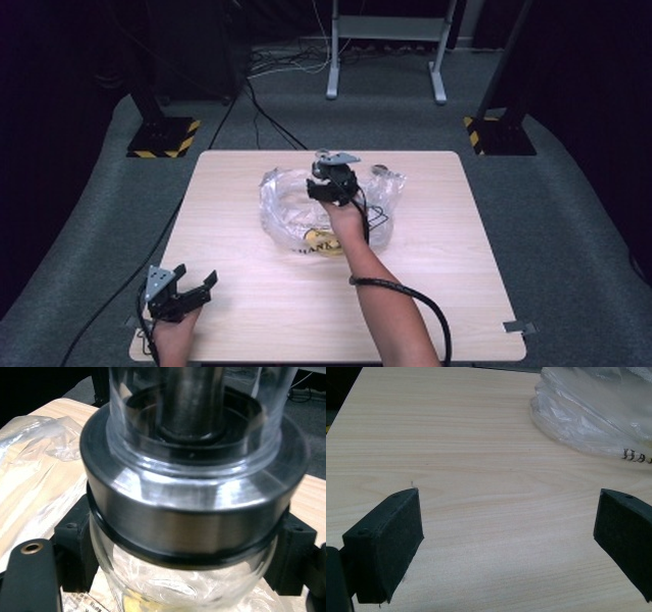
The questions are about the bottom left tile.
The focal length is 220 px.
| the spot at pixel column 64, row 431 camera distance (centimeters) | 16.5 |
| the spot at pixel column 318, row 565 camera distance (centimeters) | 7.0 |
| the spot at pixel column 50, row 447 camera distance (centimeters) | 17.9 |
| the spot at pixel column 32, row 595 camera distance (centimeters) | 4.9 |
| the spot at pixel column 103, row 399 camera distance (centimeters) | 146.2 |
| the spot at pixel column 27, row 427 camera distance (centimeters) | 13.4 |
